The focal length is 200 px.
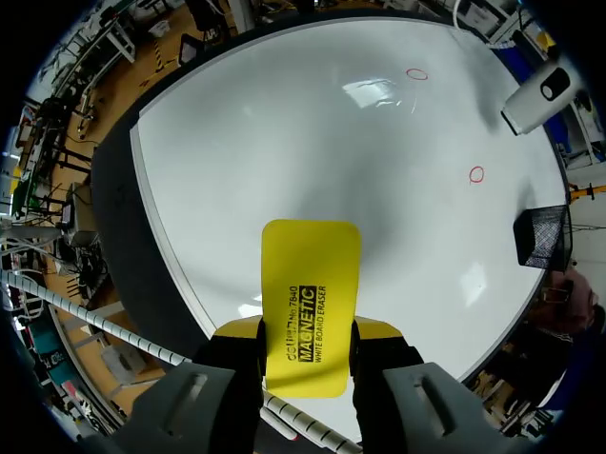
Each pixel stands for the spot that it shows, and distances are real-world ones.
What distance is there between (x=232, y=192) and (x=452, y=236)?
0.744 ft

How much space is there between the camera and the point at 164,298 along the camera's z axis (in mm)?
173

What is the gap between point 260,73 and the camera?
7.22 inches

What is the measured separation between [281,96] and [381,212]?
0.16 meters

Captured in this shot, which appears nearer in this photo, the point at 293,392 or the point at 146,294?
the point at 293,392

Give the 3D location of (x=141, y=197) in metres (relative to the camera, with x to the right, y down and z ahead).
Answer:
(-0.191, -0.036, 0.179)

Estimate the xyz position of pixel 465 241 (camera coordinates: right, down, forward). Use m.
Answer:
(0.181, 0.015, 0.170)

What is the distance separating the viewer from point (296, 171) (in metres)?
0.18

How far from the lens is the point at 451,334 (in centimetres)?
16.5

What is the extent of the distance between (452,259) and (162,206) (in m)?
0.32

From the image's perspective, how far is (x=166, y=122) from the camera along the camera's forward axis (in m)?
0.18

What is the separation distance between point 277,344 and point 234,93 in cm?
23.9

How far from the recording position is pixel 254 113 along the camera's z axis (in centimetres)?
18.0

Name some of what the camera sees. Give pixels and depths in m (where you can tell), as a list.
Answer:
- probe (536, 95)
- eraser (311, 295): 0.086 m

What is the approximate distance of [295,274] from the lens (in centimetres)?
8.7

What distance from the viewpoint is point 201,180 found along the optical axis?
17.8cm

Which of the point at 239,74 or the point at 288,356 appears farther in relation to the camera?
the point at 239,74
